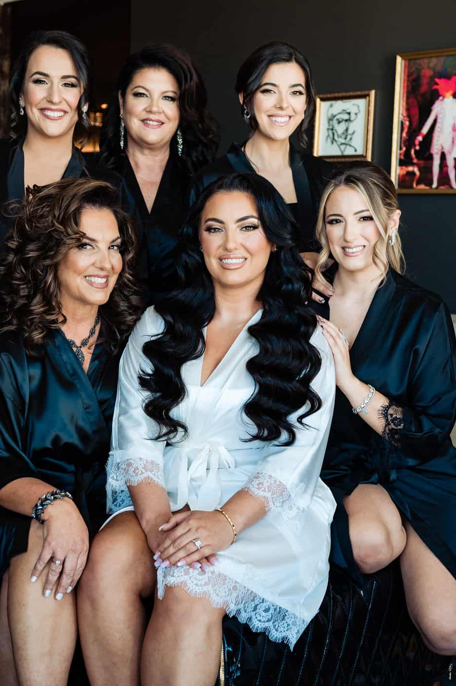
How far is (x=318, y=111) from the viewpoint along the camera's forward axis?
4290mm

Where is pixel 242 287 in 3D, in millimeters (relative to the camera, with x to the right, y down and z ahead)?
(34, -131, 2137)

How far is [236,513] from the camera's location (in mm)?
1858

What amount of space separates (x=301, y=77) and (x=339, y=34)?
1735 millimetres

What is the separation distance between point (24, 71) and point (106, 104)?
3115 millimetres

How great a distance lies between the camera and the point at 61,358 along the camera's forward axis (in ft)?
6.80

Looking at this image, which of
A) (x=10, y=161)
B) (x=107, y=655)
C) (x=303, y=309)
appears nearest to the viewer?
(x=107, y=655)

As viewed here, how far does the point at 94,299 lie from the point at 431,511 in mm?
963

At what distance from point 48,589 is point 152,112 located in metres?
1.44

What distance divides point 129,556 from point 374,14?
3072 millimetres

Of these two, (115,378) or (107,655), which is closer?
(107,655)

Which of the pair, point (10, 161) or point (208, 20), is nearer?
point (10, 161)

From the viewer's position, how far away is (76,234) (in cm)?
208

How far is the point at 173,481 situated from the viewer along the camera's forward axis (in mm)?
2013

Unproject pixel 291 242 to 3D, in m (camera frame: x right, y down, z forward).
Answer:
(0.15, -0.23, 2.11)

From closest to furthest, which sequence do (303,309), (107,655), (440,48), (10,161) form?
1. (107,655)
2. (303,309)
3. (10,161)
4. (440,48)

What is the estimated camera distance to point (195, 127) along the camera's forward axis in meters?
2.73

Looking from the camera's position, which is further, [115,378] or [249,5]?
[249,5]

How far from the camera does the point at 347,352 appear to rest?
2174 mm

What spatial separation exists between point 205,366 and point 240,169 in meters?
0.80

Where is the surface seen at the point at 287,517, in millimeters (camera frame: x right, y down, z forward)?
(126, 368, 1909)

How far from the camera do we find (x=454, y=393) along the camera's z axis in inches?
88.5

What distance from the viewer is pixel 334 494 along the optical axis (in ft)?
7.00
